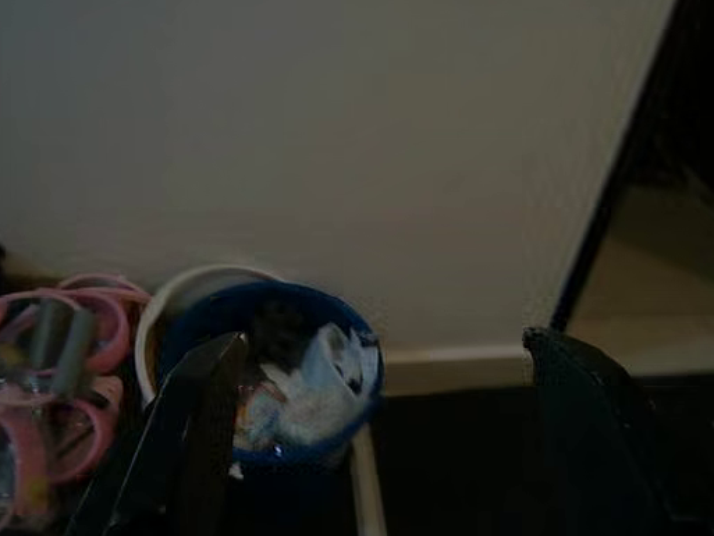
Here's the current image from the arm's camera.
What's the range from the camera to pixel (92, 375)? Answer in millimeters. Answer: In camera coordinates, pixel (92, 375) has a depth of 652 millimetres.
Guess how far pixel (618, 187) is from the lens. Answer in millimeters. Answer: By my estimate, pixel (618, 187) is 819 millimetres from the camera.
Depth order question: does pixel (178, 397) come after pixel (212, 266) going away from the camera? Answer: no
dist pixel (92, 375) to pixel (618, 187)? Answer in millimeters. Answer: Straight-line distance, pixel (92, 375) to pixel (618, 187): 740 millimetres.
